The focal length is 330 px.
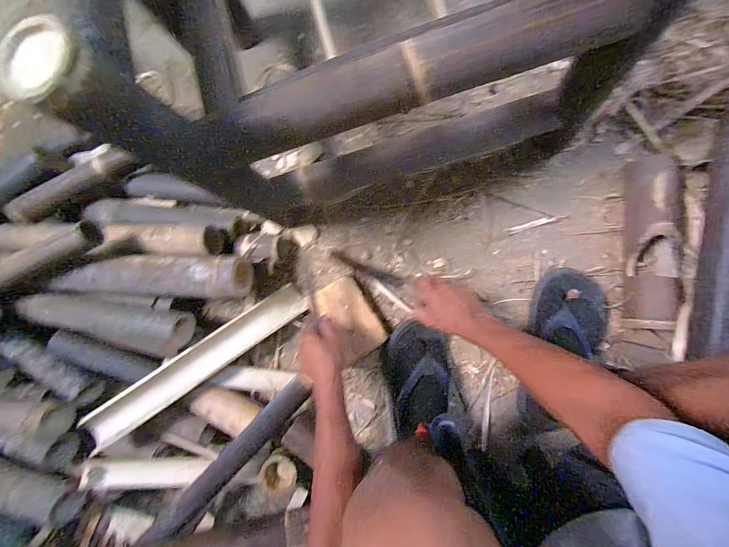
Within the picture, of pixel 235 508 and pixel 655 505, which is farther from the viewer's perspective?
pixel 235 508

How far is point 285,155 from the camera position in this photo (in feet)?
2.489

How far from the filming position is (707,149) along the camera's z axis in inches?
21.37

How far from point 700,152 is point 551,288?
32.0 cm

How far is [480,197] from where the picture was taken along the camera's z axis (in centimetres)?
67.2

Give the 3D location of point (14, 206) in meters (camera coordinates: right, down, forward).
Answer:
(-0.714, -0.137, 0.674)

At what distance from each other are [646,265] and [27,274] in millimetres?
1330

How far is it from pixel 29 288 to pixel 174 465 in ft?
1.862

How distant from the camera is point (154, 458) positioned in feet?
2.203

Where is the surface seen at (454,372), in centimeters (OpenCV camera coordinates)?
(18.1, 19.6, 66.0)

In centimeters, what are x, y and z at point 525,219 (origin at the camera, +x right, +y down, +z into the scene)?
(32.7, -11.0, 66.9)

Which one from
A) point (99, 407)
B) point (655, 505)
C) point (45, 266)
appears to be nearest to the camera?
point (655, 505)

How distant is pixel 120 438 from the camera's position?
0.630 meters

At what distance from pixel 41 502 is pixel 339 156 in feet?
3.037

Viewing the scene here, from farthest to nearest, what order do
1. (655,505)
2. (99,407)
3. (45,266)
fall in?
1. (45,266)
2. (99,407)
3. (655,505)

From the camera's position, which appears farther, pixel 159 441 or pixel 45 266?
pixel 45 266

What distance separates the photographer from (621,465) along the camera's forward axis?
27.5 centimetres

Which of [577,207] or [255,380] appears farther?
[255,380]

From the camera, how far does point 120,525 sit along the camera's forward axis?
70.3cm

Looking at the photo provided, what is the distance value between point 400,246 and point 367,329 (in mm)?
188

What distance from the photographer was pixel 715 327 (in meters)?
0.500

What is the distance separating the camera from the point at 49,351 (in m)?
0.710

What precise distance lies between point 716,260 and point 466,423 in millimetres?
481
